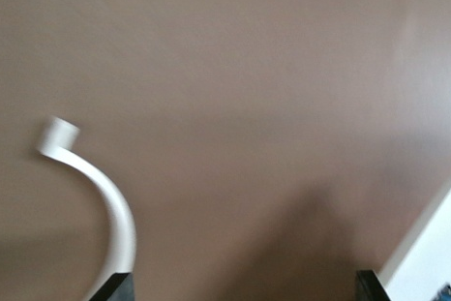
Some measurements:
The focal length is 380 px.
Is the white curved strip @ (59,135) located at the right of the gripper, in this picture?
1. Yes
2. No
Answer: 2.
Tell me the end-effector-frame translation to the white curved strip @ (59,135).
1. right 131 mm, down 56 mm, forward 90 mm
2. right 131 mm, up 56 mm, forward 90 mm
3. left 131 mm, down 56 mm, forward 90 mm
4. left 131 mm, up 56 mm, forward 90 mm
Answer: 4.
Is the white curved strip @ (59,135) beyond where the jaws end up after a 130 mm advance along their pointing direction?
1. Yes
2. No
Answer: 2.
